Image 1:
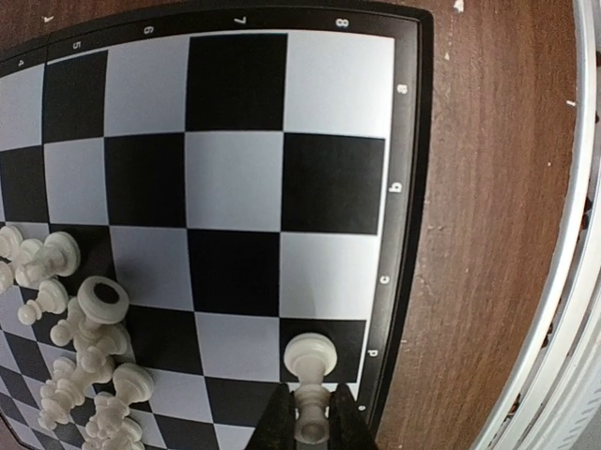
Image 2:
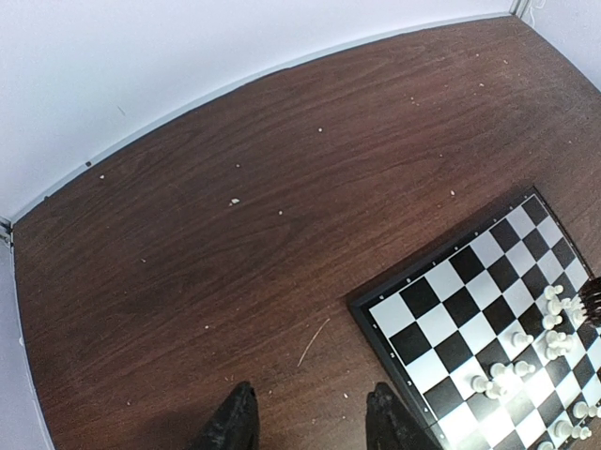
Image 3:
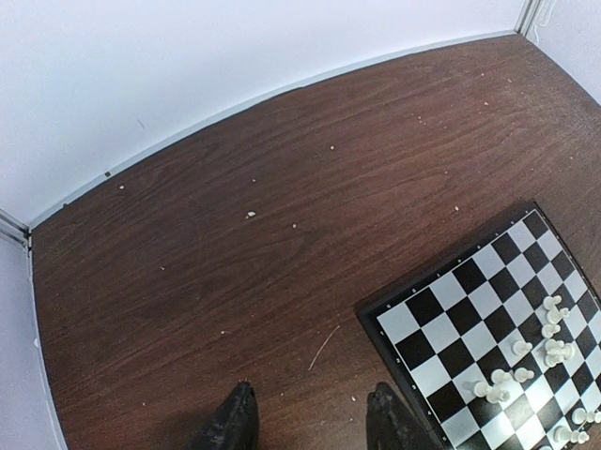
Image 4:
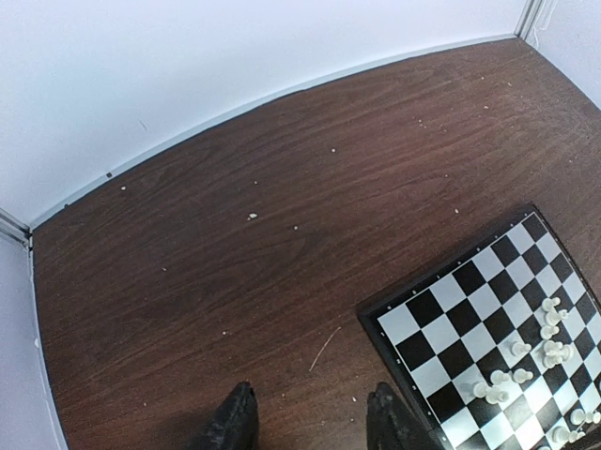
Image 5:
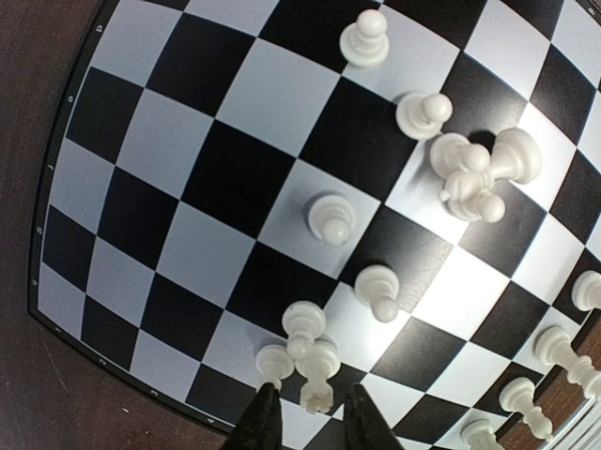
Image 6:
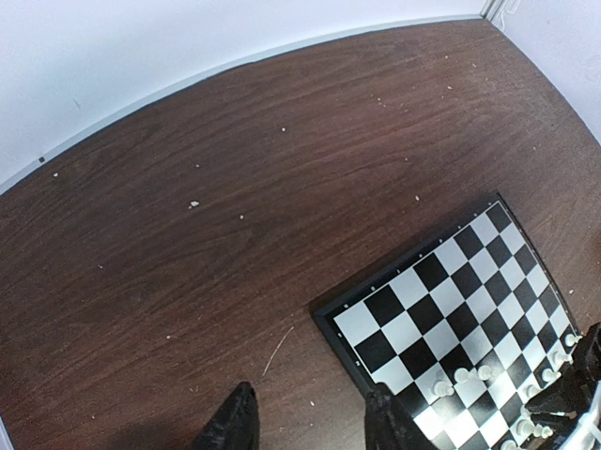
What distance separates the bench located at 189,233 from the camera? ~31.4 cm
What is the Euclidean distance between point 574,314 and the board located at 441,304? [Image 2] ~17.6 cm
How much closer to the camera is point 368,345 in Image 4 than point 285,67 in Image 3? 13.7 cm
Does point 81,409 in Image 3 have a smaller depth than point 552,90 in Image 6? Yes
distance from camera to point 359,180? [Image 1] ~9.7 cm
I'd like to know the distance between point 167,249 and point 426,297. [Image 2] ~27.9 cm
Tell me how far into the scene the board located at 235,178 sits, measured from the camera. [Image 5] ~10.4 cm
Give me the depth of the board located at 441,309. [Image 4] ~30.2 cm
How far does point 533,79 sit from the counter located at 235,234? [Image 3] ~62.3 cm
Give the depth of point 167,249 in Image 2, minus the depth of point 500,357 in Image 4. 5.8 cm
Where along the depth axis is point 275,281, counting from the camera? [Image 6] ~30.7 cm
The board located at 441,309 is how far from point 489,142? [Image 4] ~27.4 cm
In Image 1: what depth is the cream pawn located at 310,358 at ~10.3 cm
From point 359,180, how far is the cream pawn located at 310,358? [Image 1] ~6.2 cm
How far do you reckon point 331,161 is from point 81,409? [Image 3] ~45.5 cm
